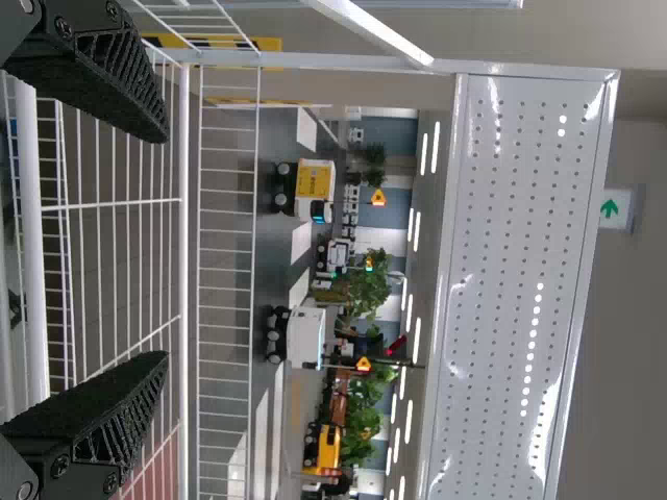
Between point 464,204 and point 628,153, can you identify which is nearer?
point 464,204

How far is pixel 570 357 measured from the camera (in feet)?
1.765

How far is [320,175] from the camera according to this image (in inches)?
187.43

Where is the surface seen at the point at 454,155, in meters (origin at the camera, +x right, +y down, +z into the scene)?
(0.152, -0.112, 0.508)

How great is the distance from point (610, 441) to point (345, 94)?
2521mm

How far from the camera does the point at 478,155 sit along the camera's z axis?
506 millimetres

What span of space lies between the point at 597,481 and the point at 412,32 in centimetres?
282.4

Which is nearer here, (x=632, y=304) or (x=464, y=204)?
(x=464, y=204)

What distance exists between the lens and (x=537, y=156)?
503 millimetres

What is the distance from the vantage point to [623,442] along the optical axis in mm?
2299

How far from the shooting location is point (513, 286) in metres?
0.528

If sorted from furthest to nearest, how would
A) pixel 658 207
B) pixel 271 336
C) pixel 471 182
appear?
pixel 271 336, pixel 658 207, pixel 471 182

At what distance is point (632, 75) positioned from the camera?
1.421 metres

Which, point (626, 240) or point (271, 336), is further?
point (271, 336)

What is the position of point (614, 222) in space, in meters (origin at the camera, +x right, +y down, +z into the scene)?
(1.613, -0.135, 2.323)

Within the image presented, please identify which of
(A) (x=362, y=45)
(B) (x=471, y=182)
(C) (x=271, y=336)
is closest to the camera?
(B) (x=471, y=182)

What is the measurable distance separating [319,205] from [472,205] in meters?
4.276

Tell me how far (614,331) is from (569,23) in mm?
1871

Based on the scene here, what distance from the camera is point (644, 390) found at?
2.158m

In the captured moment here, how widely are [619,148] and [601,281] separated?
80.7 cm

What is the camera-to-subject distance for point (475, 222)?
20.42 inches

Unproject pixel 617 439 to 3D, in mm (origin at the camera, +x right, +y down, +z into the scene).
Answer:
(1659, 1127, 2361)

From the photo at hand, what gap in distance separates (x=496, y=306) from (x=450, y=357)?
0.091 m
